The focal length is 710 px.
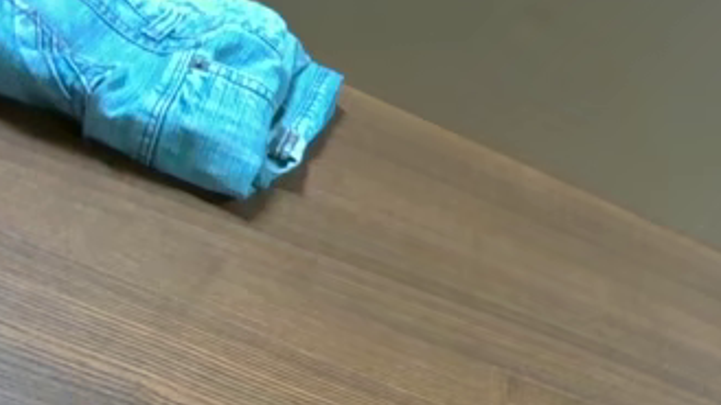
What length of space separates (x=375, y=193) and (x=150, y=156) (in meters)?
0.151

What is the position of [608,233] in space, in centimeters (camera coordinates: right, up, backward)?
(20.6, -2.6, -57.2)

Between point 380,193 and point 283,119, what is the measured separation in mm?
81

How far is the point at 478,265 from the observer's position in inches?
18.25

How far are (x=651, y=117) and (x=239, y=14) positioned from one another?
13.31 inches

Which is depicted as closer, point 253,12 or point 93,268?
point 93,268

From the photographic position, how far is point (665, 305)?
0.509 m

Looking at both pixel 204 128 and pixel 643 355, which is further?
pixel 643 355

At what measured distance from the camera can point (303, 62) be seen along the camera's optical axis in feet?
1.782

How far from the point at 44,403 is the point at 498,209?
0.344 meters

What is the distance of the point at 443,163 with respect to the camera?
0.565m

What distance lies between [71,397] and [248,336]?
0.082 metres

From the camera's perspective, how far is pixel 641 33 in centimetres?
53.8

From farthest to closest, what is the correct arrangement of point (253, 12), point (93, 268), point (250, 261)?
point (253, 12) > point (250, 261) > point (93, 268)

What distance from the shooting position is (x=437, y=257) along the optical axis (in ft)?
1.490

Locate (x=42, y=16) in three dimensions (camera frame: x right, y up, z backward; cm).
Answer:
(-17.3, 10.3, -41.8)

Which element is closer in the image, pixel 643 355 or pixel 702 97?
pixel 643 355

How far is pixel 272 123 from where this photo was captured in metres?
0.472

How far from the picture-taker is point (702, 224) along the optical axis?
611mm

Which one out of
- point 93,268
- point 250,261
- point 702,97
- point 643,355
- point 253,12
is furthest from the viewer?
point 702,97

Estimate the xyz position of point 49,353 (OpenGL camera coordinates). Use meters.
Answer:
(-0.122, -0.060, -0.302)

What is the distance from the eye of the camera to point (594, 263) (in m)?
0.523

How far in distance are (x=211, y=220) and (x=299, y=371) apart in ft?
0.364
